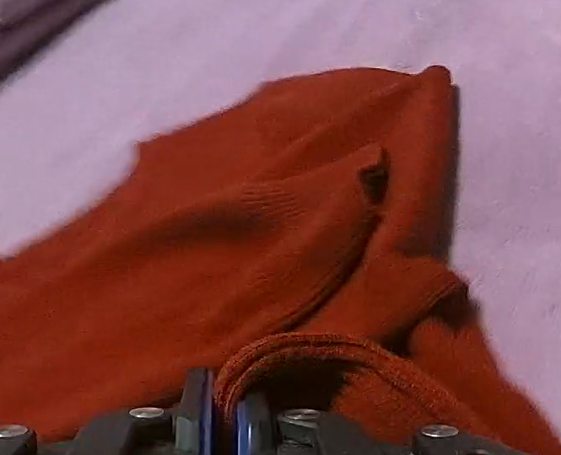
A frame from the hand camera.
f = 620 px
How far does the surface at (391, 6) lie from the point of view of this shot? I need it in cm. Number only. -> 37.7
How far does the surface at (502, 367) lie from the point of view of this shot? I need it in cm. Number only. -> 20.1
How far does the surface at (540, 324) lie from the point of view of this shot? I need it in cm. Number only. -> 20.3
